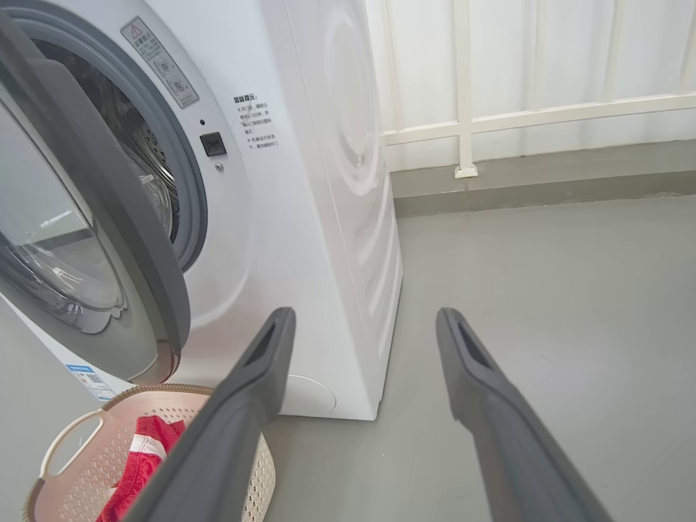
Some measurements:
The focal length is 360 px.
Estimate the distance between the camera and pixel (216, 359). I need it in m. Leave out the unit.
=> 0.542
Along the viewing direction, how far away is the door seen at (130, 239), in m? Leave out the unit.
=> 0.255
What distance is pixel (447, 464) from the camera at, in m? Leave out the unit.
=> 0.497
